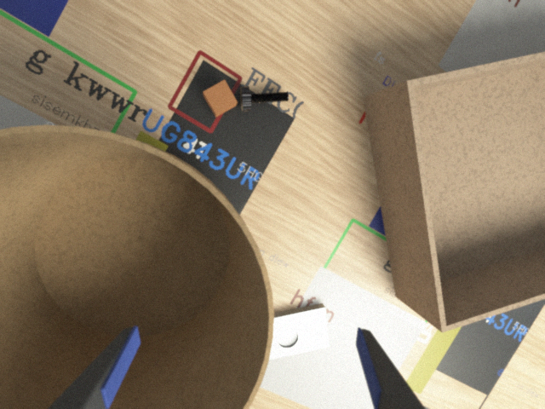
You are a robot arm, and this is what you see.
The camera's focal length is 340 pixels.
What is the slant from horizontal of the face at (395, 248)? 90°
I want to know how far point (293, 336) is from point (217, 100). 0.22 m
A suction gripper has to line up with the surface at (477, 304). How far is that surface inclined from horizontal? 90°
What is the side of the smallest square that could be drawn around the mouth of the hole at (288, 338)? 0.02 m
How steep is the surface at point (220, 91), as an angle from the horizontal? 0°
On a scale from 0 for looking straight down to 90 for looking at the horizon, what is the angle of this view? 13°
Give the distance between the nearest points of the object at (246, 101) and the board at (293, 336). 0.18 m
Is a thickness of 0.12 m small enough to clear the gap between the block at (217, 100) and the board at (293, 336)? yes
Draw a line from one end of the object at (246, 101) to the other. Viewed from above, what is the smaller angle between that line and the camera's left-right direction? 4°
